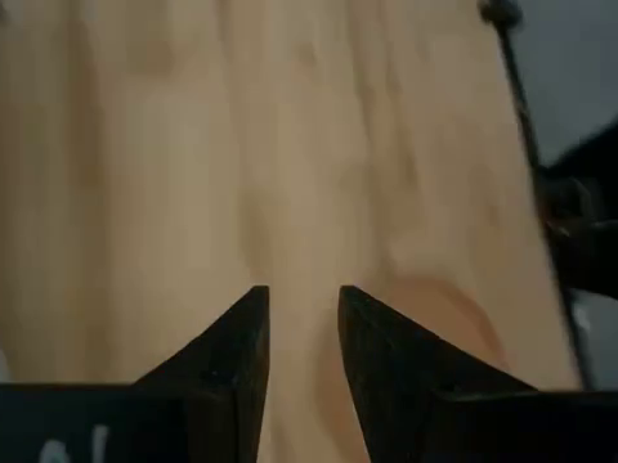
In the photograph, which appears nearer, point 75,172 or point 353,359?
point 353,359

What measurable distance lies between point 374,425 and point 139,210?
301 millimetres

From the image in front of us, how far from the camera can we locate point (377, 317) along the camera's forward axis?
8.6 cm

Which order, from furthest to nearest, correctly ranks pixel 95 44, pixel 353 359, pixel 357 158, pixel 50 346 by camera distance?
1. pixel 357 158
2. pixel 95 44
3. pixel 50 346
4. pixel 353 359

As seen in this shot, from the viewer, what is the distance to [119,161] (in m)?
0.337

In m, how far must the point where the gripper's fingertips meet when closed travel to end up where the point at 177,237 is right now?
0.258

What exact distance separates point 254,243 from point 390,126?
7.70 inches

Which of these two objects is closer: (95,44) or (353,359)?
(353,359)

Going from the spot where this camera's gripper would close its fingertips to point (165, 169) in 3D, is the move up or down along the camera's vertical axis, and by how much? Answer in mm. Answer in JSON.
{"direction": "up", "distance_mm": 74}

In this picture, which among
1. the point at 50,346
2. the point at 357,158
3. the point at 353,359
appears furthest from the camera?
the point at 357,158

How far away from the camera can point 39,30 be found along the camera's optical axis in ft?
1.103

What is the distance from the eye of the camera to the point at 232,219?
36.2 centimetres

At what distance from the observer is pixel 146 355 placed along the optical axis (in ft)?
1.033

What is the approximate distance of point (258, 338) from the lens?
77 mm

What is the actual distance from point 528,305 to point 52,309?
1.500ft

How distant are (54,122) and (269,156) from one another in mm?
184

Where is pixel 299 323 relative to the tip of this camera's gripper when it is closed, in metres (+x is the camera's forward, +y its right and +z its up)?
(0.256, -0.010, -0.061)

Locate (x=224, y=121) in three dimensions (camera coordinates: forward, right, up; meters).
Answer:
(0.379, -0.078, 0.101)

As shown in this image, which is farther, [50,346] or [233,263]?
[233,263]

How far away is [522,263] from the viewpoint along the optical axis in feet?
1.540

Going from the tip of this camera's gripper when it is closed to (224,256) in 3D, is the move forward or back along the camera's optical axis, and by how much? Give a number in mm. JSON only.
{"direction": "forward", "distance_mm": 243}

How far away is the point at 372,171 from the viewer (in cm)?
42.5

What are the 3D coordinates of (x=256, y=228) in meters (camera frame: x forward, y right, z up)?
(0.369, -0.047, 0.003)

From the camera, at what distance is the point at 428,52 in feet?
1.589

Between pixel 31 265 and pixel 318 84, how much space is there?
30.8 cm

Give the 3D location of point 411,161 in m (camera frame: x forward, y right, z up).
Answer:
(0.444, 0.105, 0.073)

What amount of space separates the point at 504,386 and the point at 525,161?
0.504 m
